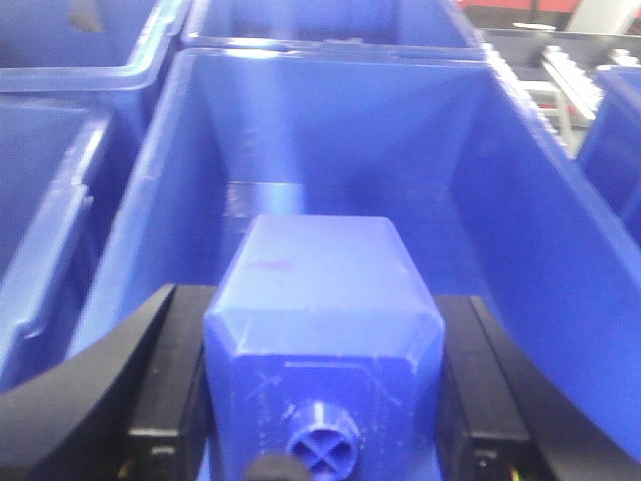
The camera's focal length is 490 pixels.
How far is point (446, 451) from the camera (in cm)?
8.2
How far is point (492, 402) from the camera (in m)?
0.078
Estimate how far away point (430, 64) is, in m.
0.543
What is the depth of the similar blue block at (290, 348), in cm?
8.4
